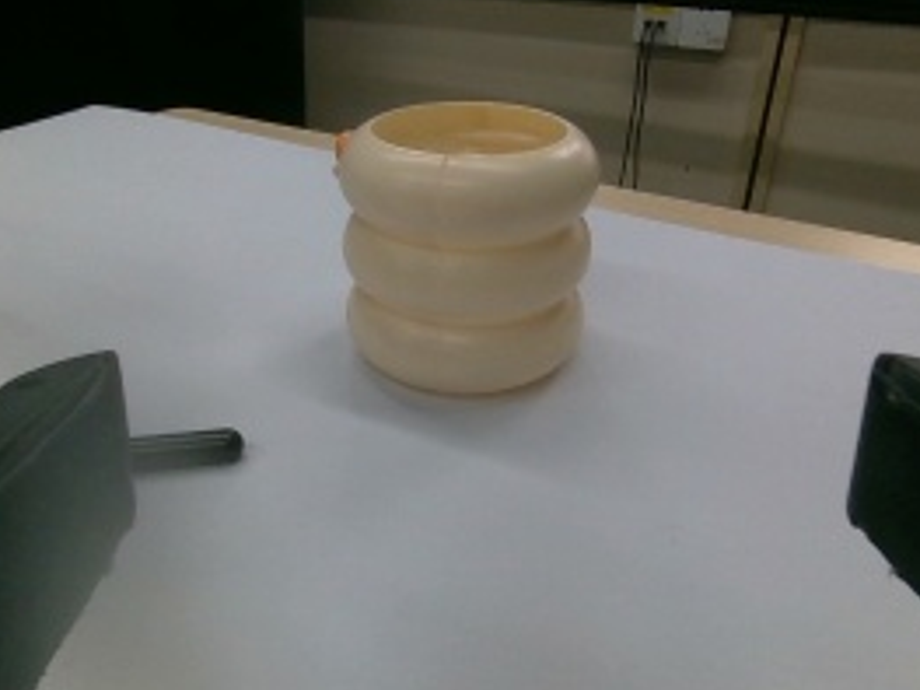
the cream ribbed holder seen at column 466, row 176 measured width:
9.6 cm
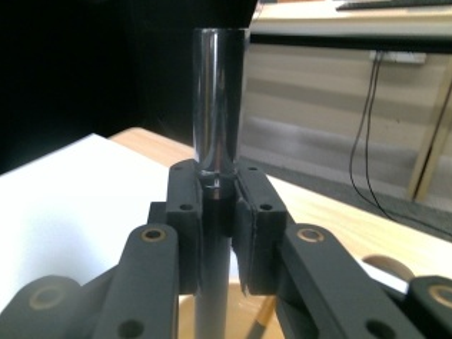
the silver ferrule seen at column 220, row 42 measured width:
1.3 cm
